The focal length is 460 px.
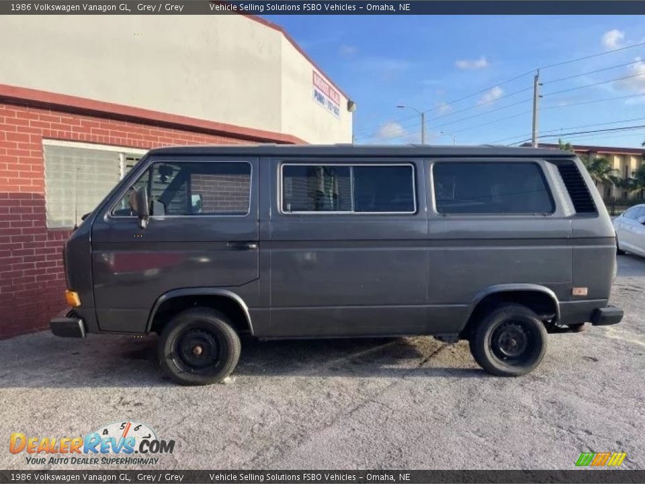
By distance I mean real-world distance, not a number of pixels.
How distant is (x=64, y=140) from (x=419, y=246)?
478 centimetres

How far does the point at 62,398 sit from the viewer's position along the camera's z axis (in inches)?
156

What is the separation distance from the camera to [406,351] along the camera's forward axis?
5.10 meters

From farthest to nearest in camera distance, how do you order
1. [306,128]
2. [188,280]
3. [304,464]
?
[306,128], [188,280], [304,464]

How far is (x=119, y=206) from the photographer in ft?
13.2

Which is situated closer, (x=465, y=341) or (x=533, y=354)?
(x=533, y=354)

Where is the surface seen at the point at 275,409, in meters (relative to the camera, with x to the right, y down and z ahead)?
(-0.39, 1.38, 3.77)

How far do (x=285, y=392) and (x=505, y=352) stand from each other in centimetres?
215

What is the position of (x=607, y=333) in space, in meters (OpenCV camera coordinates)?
(3.62, 1.17, 5.79)

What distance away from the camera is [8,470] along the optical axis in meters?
2.95

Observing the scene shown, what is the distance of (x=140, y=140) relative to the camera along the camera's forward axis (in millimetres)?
6645

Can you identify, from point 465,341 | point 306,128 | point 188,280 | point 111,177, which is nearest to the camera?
point 188,280

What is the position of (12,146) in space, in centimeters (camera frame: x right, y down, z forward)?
(-369, -114, 543)

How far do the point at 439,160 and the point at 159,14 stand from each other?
506cm

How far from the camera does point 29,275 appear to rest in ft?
18.6

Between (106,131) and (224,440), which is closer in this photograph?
(224,440)

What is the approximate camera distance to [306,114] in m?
10.2

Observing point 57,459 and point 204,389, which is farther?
point 204,389

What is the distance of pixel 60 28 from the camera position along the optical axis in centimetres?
582

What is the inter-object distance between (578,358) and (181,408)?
4.09 m

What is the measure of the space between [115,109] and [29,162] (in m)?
1.31

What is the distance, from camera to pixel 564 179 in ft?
14.4

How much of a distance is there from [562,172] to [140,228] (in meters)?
3.97
